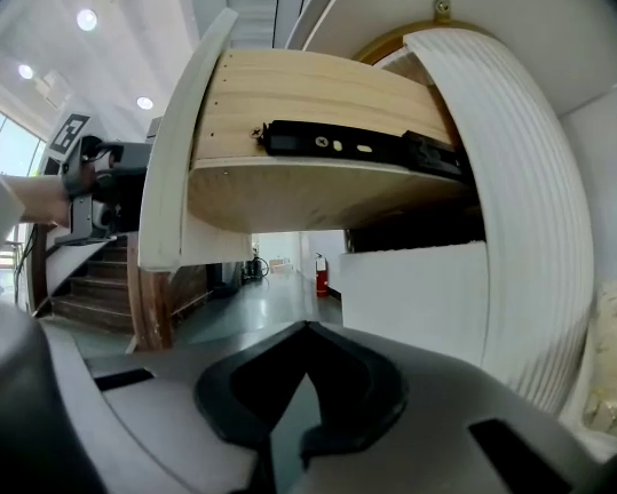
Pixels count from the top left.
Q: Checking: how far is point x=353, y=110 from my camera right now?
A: About 0.090 meters.
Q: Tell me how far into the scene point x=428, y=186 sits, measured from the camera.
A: It's roughly 0.109 meters from the lens.
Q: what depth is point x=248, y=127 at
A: Depth: 0.076 meters.
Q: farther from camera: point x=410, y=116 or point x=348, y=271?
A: point x=348, y=271
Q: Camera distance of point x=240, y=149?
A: Roughly 0.075 meters.
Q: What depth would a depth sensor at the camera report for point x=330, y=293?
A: Its depth is about 1.968 meters.
